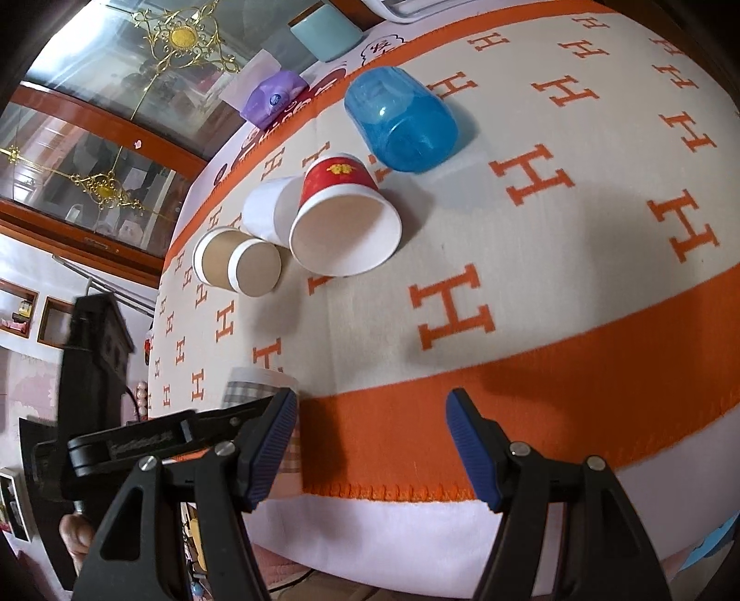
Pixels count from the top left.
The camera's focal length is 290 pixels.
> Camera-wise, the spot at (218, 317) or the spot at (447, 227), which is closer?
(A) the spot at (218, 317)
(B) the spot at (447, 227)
(B) the spot at (447, 227)
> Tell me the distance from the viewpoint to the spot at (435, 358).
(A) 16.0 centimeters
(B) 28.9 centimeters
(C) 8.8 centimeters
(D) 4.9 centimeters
(A) 16.0 centimeters
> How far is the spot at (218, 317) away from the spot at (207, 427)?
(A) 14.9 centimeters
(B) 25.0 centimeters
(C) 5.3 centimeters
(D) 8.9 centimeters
(B) 25.0 centimeters
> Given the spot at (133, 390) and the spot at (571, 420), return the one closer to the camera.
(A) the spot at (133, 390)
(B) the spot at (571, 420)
(B) the spot at (571, 420)
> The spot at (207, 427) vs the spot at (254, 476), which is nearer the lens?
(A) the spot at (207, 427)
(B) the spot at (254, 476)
(B) the spot at (254, 476)
